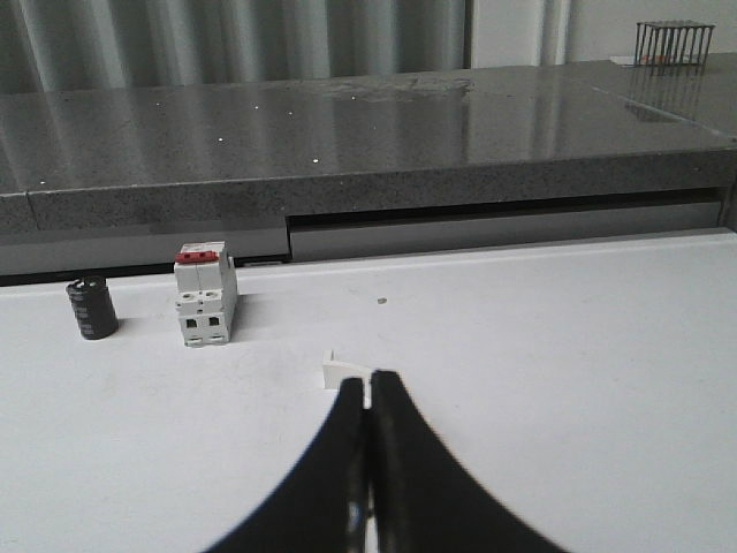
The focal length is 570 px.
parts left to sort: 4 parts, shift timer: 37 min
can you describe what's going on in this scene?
a dark gripper reaches in from the bottom over a white surface, with a small white piece right by its tip. further back on the left are a small black cylinder and a whitish block-like part with a red section near the top. behind them is a dark, shiny speckled slab, with a small slatted object at the far right.
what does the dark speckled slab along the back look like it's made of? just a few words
polished granite or similar stone
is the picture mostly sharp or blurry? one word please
sharp
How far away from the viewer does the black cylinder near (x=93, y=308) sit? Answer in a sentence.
The camera sees the black cylinder near (x=93, y=308) at a depth of 0.468 m.
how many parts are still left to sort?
there are 4 parts left to sort.
